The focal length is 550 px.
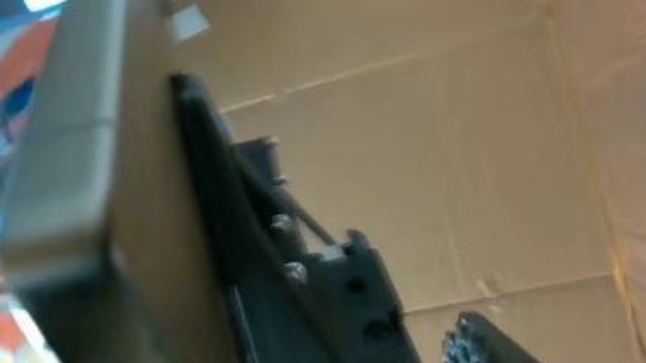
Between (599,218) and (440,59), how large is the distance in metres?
0.312

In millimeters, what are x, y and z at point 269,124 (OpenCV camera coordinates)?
(-85, -92, 867)

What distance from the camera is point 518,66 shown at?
30.78 inches

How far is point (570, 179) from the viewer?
77.3 cm

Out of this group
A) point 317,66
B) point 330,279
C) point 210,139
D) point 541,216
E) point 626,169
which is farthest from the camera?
point 317,66

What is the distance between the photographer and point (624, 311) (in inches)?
30.24

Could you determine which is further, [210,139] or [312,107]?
[312,107]

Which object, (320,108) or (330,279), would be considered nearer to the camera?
(330,279)

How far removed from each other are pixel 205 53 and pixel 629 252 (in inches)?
26.83

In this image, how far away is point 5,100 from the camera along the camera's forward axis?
3.283ft

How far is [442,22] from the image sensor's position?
80.5 centimetres

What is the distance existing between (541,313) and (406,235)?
217 mm

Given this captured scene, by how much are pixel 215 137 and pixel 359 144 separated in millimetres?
722

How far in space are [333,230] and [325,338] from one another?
0.711 metres

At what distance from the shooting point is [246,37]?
0.874 meters

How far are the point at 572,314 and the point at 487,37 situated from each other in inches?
16.13

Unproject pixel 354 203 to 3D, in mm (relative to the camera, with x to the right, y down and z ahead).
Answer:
(47, 33, 842)

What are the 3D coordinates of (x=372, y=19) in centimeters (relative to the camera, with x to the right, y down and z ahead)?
(7.5, -24.7, 82.9)

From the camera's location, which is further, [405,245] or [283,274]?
[405,245]

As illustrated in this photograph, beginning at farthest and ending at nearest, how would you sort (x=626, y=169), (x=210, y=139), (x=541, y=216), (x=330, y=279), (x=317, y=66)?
(x=317, y=66) > (x=541, y=216) > (x=626, y=169) > (x=330, y=279) > (x=210, y=139)

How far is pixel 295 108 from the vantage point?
0.858 m

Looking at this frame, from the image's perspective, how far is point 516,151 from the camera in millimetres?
788

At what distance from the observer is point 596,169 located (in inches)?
30.03
